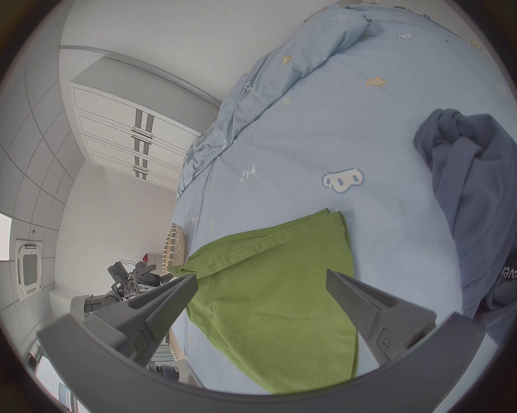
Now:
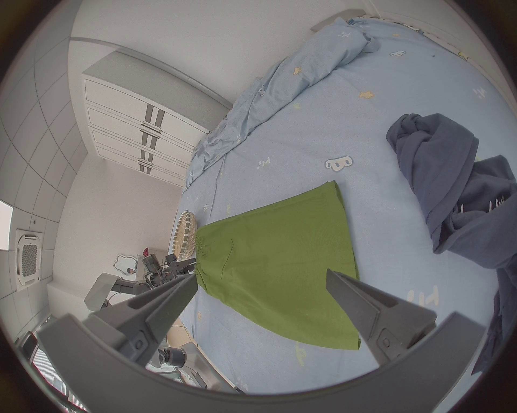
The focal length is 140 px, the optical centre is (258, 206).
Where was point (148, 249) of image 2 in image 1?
[147, 255]
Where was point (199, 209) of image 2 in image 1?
[188, 221]
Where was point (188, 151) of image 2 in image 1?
[182, 155]
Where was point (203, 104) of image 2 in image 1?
[195, 106]
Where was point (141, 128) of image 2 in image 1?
[132, 134]
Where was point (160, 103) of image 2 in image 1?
[149, 107]
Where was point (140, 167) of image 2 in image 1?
[136, 173]
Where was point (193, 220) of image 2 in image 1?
[179, 234]
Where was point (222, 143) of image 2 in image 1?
[208, 148]
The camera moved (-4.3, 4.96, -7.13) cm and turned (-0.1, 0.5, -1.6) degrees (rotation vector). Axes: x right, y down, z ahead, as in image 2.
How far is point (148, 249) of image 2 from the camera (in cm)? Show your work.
Same point in image 1: (147, 255)
Lens distortion: too large to triangulate
Depth ≈ 260.4 cm
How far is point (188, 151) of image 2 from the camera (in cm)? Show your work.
Same point in image 1: (182, 155)
Lens distortion: too large to triangulate
Depth ≈ 148.3 cm
